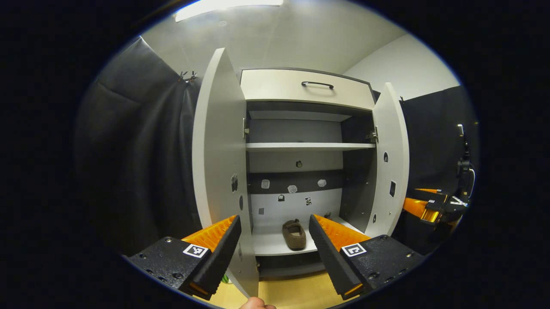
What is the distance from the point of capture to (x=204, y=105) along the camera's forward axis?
12.2 cm

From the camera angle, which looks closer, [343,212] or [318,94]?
[318,94]

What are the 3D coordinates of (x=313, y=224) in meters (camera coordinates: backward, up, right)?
(-0.127, -0.083, 0.040)

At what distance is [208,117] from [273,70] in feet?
1.246

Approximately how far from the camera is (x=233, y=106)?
0.760 ft

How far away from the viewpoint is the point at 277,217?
0.643m

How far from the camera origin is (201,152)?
11.8 cm

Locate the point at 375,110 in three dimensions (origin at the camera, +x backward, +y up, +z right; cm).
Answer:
(-39.1, 20.0, 37.7)

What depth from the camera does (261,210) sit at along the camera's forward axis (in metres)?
0.632

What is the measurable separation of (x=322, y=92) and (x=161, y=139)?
0.729 meters

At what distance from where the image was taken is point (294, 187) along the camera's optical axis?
2.119 feet

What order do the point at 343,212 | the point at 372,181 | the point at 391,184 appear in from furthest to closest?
the point at 343,212, the point at 372,181, the point at 391,184

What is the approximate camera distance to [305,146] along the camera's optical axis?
409 mm

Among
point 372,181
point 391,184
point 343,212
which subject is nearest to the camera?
point 391,184

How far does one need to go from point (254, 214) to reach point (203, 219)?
0.576 meters

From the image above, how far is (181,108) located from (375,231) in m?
1.195

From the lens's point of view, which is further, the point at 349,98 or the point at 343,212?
the point at 343,212

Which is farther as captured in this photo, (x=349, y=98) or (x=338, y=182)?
(x=338, y=182)

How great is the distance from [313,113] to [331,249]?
0.543m

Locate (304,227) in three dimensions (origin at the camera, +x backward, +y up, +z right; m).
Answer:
(-0.619, -0.422, 0.153)

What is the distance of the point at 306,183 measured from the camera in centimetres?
65.2

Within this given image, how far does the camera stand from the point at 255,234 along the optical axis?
54.6 centimetres

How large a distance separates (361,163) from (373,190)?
0.149 meters
